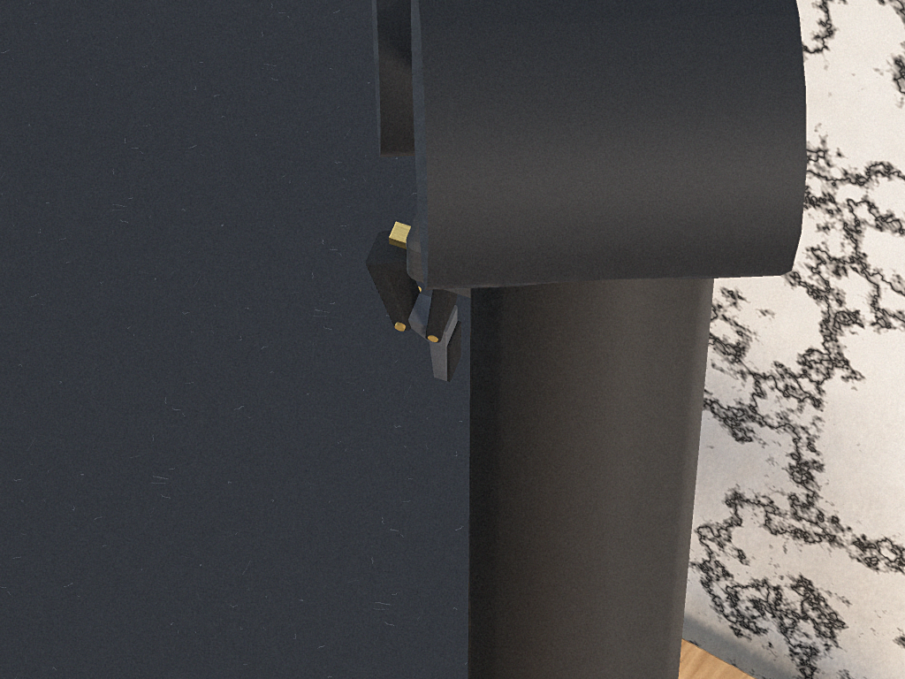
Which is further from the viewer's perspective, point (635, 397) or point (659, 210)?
point (635, 397)

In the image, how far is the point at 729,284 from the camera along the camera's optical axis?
1.191m

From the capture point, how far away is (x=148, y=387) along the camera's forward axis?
253.1cm

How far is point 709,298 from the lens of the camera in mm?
738

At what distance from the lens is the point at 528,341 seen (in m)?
0.723

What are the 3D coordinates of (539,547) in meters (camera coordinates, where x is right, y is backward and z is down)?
(0.024, -0.774, 0.058)

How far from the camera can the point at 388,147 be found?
956 millimetres

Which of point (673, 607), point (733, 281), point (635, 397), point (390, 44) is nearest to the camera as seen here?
point (635, 397)

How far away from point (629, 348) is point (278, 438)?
178.7cm

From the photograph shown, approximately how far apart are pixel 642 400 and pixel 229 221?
77.10 inches

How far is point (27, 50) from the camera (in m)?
2.829

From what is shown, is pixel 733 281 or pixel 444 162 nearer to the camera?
pixel 444 162

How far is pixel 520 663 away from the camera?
81.4 cm

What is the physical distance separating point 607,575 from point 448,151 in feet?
0.547

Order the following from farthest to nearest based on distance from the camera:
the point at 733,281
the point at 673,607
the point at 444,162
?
the point at 733,281 > the point at 673,607 > the point at 444,162

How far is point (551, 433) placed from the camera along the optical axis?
2.433 ft

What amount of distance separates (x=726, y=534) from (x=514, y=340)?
602 mm

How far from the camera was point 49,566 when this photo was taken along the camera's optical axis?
7.863 feet

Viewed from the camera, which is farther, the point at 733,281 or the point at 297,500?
the point at 297,500

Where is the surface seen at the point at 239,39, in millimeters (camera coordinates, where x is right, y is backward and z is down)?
(-217, -2842, -307)

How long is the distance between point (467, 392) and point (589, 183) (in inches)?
73.40

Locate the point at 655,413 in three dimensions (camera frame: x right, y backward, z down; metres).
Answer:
(0.054, -0.740, 0.020)

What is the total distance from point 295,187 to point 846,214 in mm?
1614
